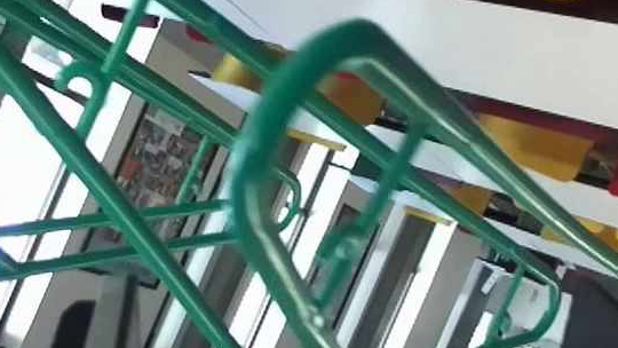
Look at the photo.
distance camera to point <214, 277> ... 638.6 cm.
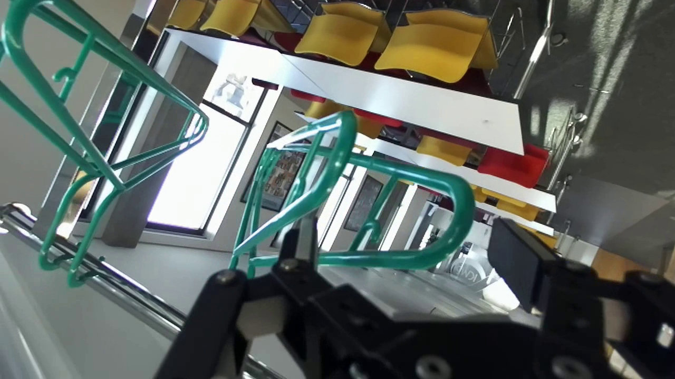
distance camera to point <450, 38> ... 168.1 cm.
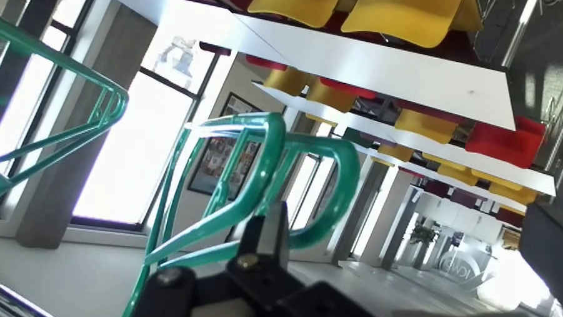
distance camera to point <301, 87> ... 422.0 cm.
